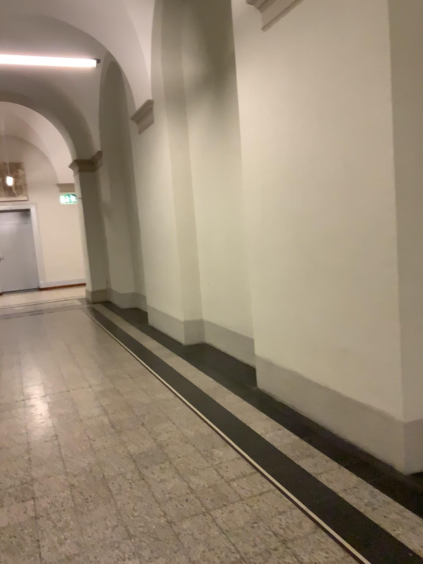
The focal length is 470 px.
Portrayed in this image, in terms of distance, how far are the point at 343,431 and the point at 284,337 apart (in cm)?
84

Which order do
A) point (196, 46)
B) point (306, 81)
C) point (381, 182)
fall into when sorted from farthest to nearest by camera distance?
1. point (196, 46)
2. point (306, 81)
3. point (381, 182)

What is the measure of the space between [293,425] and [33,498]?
170 cm

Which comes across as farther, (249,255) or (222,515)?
(249,255)

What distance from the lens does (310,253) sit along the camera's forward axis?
3174 millimetres

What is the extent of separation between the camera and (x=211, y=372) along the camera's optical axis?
4586 mm

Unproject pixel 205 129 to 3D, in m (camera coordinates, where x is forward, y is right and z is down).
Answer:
(4.90, -0.06, -1.52)

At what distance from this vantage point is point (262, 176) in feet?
11.9

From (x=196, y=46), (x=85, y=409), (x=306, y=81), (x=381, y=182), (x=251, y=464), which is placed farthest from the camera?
(x=196, y=46)

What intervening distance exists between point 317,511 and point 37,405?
2.66 meters

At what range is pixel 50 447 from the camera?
3.21 metres

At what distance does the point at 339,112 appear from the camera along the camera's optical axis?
2.74 meters

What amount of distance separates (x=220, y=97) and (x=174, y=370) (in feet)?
9.06

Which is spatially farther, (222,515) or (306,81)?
(306,81)

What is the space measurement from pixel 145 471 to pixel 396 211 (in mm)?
2047

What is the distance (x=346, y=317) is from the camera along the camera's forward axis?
2904 mm

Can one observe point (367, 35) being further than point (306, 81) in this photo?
No

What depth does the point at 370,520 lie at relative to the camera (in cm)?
219

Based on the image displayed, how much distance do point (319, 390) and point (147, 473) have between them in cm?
128

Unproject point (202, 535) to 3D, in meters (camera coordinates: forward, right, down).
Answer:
(2.19, -0.04, 1.21)

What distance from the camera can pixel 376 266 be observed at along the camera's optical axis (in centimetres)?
260

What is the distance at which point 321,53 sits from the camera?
9.31ft

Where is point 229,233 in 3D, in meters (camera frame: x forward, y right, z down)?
(4.97, 0.20, -0.45)
